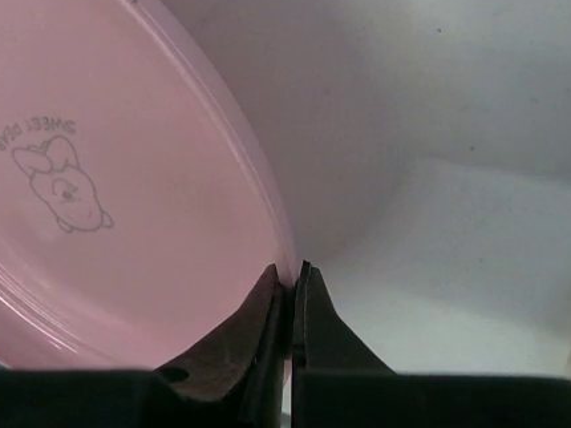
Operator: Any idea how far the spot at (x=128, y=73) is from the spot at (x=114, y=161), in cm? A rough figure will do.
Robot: ~3 cm
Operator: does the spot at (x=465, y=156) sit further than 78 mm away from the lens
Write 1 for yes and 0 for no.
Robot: 1
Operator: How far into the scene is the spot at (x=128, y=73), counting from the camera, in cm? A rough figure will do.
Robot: ~14 cm
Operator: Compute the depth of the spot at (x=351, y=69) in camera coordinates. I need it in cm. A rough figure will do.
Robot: ~17 cm
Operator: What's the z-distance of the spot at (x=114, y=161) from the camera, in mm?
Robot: ~166 mm
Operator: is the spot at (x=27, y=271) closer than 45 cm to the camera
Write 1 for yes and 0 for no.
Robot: 1
